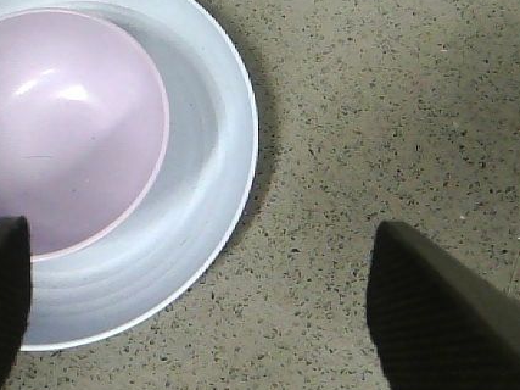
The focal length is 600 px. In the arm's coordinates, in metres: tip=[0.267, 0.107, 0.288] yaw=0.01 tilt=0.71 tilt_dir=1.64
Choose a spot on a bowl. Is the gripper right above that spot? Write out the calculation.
Bowl: at (37, 122)
Spot straight below the gripper: (215, 303)
Offset right in the image: about -0.106 m
Offset up in the image: about 0.100 m
Image right, in the arm's axes = (cos(yaw), sin(yaw)) = (cos(0.01), sin(0.01)) = (1.000, 0.010)
Image up, in the arm's axes = (-sin(yaw), cos(yaw)) = (-0.010, 1.000)
Move = offset right * image right + offset up * image up = -0.106 * (1.000, 0.010) + 0.100 * (-0.010, 1.000) = (-0.107, 0.099) m
New position = tip + move = (0.267, 0.107) + (-0.107, 0.099) = (0.160, 0.206) m
Length of the move = sqrt((-0.107)^2 + 0.099^2) = 0.146 m
Lined up (within 0.02 m)? 0.146 >= 0.02, so no
